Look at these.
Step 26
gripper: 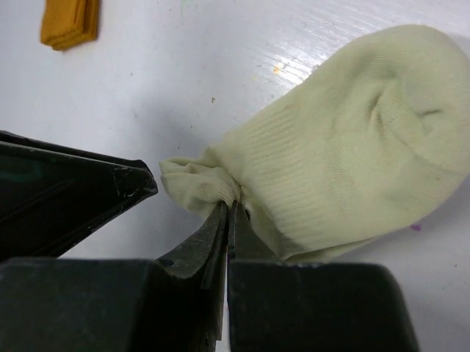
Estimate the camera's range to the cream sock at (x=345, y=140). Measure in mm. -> 122
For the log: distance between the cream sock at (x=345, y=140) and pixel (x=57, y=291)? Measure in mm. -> 115
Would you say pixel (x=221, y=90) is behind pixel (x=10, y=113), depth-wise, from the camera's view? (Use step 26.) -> no
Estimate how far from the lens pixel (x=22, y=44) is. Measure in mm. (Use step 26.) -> 347
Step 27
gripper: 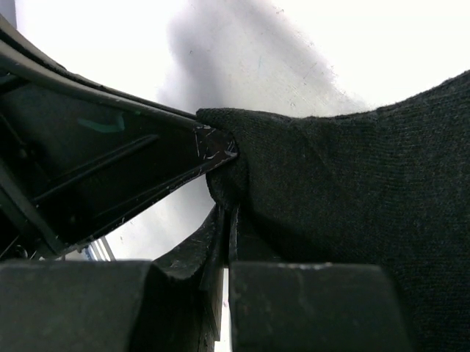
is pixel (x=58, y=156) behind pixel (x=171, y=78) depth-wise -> no
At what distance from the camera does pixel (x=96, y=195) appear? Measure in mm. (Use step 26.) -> 130
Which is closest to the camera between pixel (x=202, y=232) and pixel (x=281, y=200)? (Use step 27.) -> pixel (x=202, y=232)
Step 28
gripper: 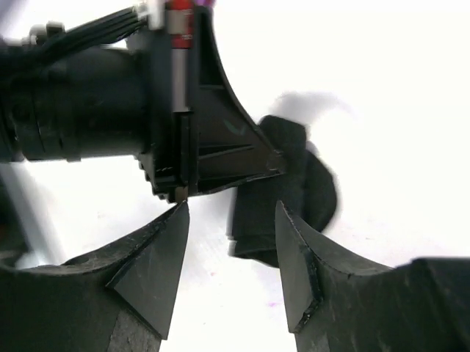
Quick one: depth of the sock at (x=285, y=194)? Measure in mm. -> 209
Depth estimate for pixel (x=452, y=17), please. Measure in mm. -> 200
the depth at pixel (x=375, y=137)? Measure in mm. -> 212
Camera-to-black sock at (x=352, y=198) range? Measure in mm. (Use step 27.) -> 104
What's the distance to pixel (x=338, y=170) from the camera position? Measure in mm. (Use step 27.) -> 106
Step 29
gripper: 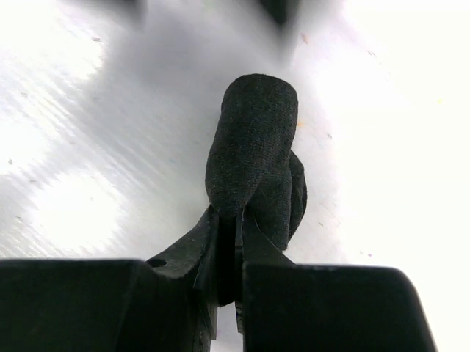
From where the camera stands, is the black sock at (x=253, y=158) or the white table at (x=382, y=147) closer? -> black sock
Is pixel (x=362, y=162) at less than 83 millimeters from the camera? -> no
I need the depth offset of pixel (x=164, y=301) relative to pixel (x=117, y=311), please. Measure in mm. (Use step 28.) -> 38
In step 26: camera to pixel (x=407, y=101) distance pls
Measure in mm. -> 103
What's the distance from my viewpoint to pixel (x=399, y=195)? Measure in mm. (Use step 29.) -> 192
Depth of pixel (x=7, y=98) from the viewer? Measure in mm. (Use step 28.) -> 114
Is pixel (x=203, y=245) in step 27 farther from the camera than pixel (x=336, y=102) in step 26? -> no
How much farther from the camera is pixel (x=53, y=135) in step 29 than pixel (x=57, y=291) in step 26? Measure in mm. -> 122
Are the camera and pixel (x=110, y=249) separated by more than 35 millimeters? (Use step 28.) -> yes
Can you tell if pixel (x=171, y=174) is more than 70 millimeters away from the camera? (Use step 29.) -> yes
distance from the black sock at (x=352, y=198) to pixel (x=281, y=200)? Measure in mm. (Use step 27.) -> 32
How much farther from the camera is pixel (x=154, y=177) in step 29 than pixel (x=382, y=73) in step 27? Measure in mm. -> 72
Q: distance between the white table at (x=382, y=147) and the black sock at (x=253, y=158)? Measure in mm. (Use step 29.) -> 107
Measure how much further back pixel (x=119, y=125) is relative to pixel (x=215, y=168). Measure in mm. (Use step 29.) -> 28
